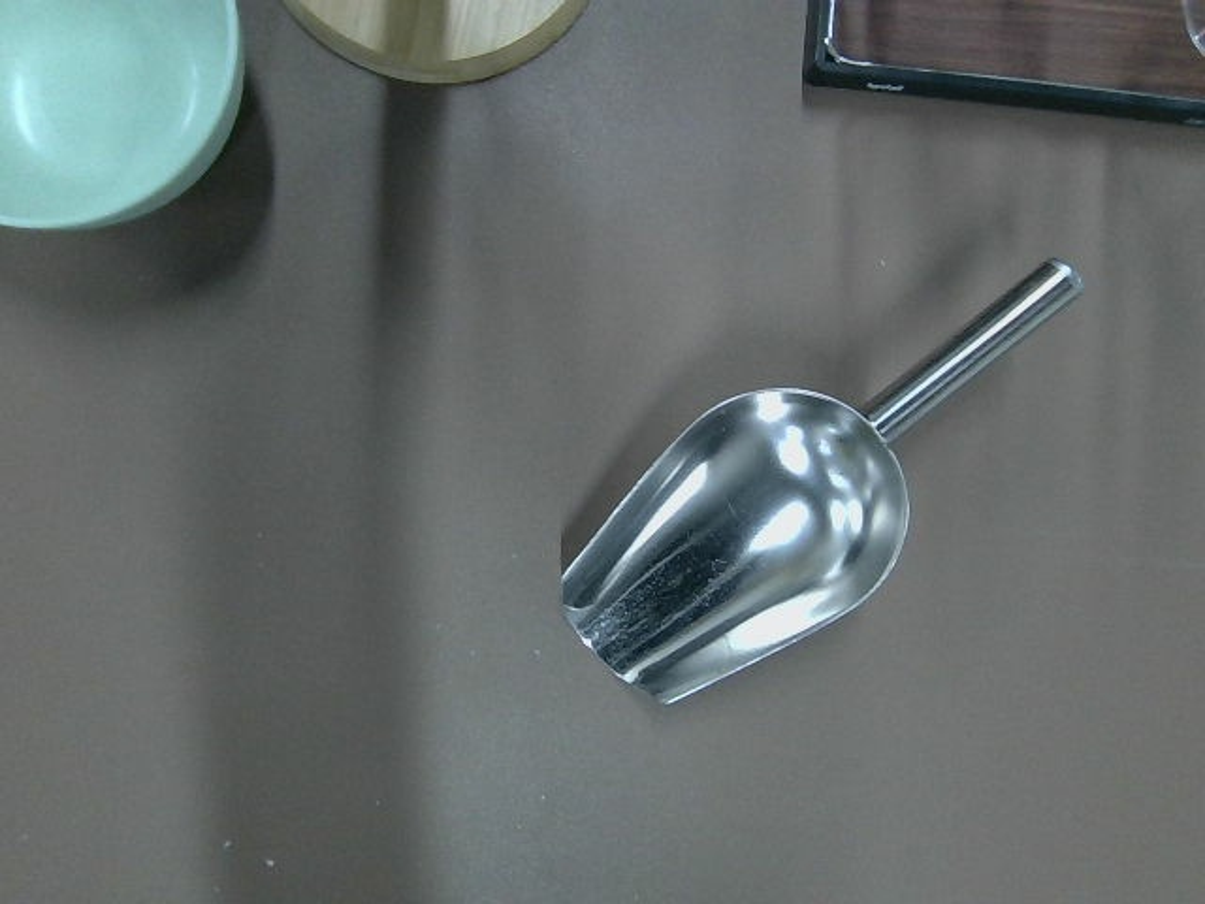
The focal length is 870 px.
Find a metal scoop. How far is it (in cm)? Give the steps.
Location: (744, 537)
Edges: (790, 389), (890, 572)
Apparent span = √((890 - 790)² + (572 - 389)²) = 209 px
Actual span ≈ 8.2 cm
Depth = focal length × actual span / apparent span = 870 × 8.2 / 209 = 34.1 cm
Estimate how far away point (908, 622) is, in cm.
37.8
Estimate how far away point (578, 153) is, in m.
0.359
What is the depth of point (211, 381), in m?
0.354
